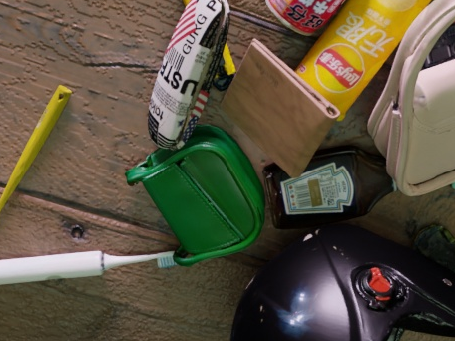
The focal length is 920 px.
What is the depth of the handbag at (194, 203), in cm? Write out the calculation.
Endpoints: (158, 148), (223, 257)
True size ≈ 13.2 cm
Size in pixels = sqrt((223 - 158)^2 + (257 - 148)^2) = 127 px
Distance from the camera = focal length * true size / size in pixels = 920 * 13.2 / 127 = 95.6 cm
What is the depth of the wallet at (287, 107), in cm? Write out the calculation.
Endpoints: (232, 82), (314, 154)
True size ≈ 10.9 cm
Size in pixels = sqrt((314 - 232)^2 + (154 - 82)^2) = 109 px
Distance from the camera = focal length * true size / size in pixels = 920 * 10.9 / 109 = 92.0 cm
